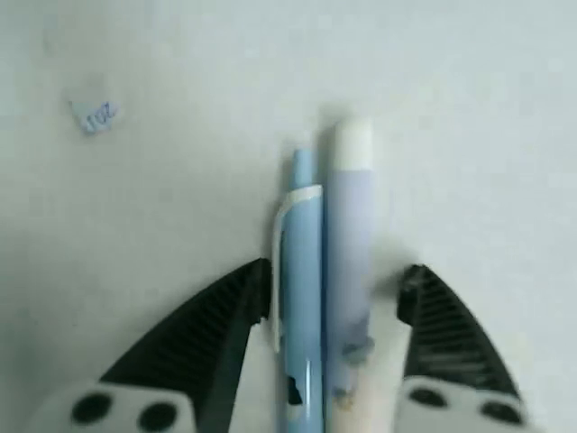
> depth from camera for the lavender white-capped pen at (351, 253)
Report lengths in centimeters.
12.9
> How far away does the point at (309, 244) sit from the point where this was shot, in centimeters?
12.9
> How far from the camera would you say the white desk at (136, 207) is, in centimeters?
13.9
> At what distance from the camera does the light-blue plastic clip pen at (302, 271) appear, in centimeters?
13.0
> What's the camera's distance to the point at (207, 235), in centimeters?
14.0
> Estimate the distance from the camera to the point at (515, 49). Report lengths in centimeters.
13.1
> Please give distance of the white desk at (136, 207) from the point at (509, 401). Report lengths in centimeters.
12.0
